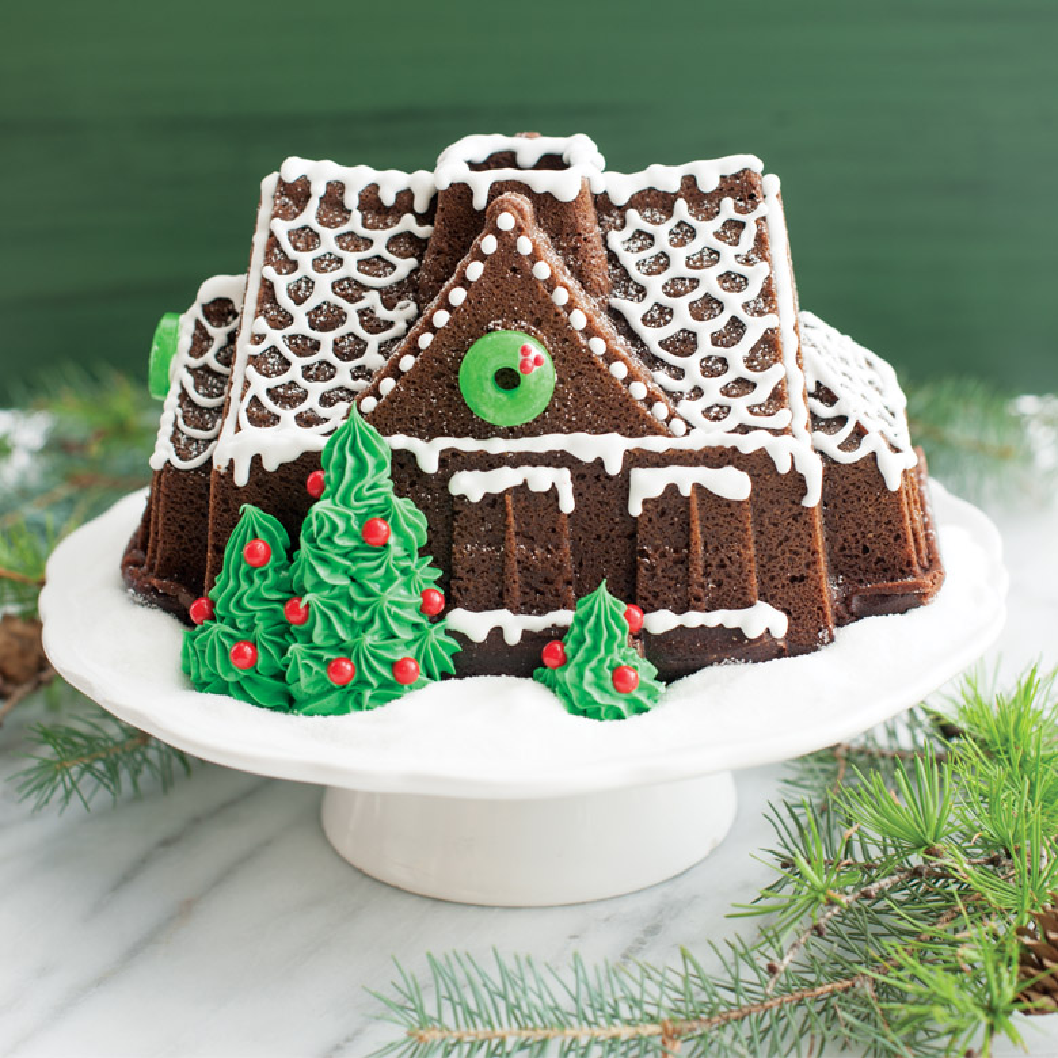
Input: need width of the green icing wreath located at (507, 377)
Tell me briefly.
Output: Somewhere near 27 millimeters.
Input: What is the direct line distance between the white cake stand located at (516, 737) and the gingerbread house cake located at (551, 400)? Tell me briefly.
Output: About 100 millimeters apart.
Input: Longest side of the white cake stand located at (516, 737) — how long? Tell me briefly.
Output: It's about 258 millimeters long.
Input: wondering how long the gingerbread house cake located at (551, 400) is
Tell me briefly.
Output: I'd say 223 millimeters.
